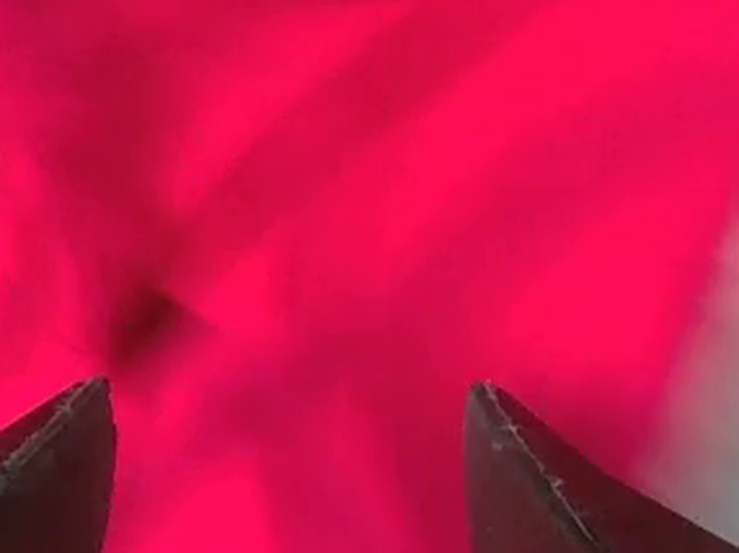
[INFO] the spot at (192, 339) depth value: 7.6 inches
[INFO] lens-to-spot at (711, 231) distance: 6.3 inches
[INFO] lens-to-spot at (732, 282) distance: 6.3 inches
